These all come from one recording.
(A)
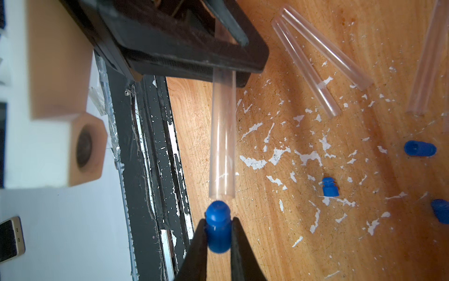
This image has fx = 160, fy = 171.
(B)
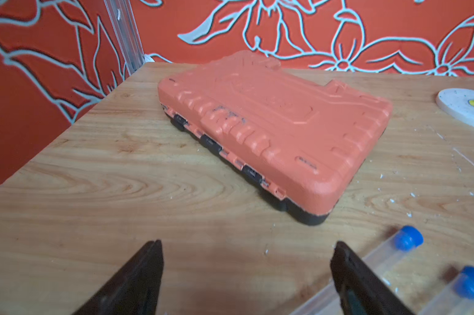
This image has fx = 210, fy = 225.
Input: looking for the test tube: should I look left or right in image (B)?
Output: right
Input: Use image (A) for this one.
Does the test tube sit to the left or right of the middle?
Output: right
